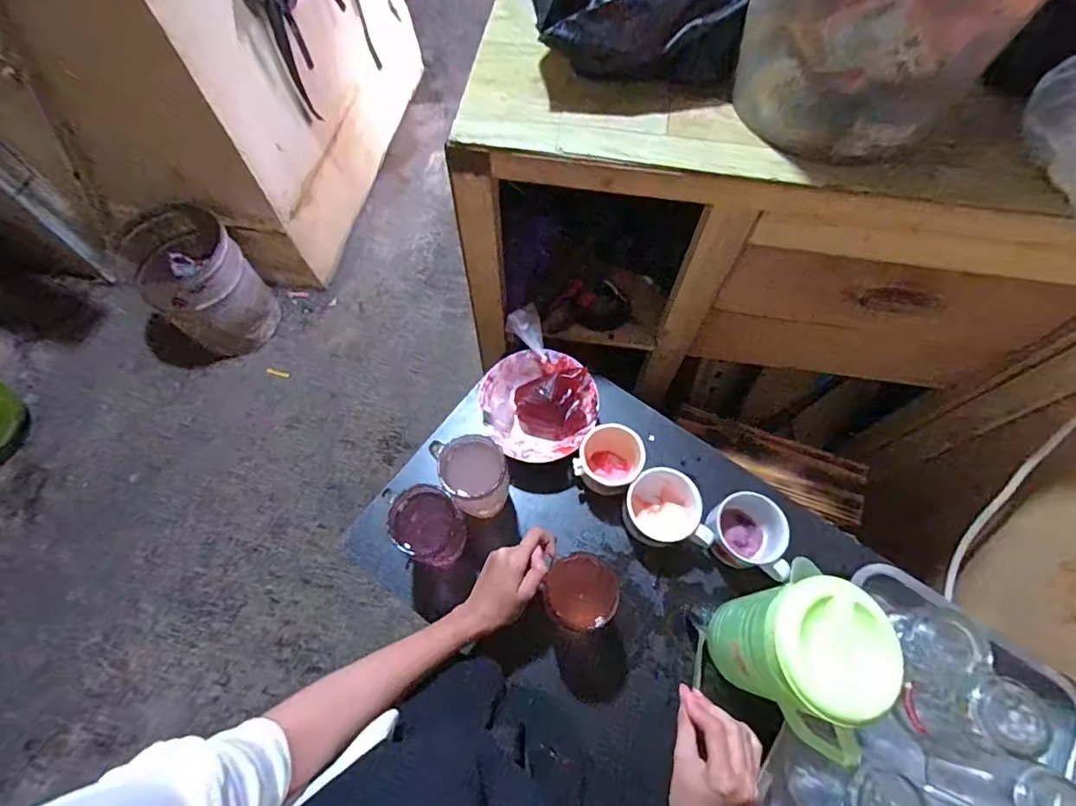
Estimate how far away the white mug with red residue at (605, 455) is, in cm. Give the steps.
Endpoints: (633, 430), (586, 487)
Actual size ≈ 9.3 cm
Size in the image = √((633 − 586)² + (487 − 430)²) = 74 px
Focal length ≈ 520 px
Distance from the camera = focal length × actual size / size in the image = 520 × 9.3 / 74 = 65.4 cm
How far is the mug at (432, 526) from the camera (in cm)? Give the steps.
Endpoints: (427, 484), (428, 566)
Actual size ≈ 9.4 cm
Size in the image = √((428 − 427)² + (566 − 484)²) = 82 px
Distance from the camera = focal length × actual size / size in the image = 520 × 9.4 / 82 = 59.6 cm
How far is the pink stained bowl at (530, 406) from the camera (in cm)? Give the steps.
Endpoints: (478, 404), (599, 404)
Actual size ≈ 16.0 cm
Size in the image = 599 − 478 = 121 px
Distance from the camera = focal length × actual size / size in the image = 520 × 16.0 / 121 = 68.8 cm
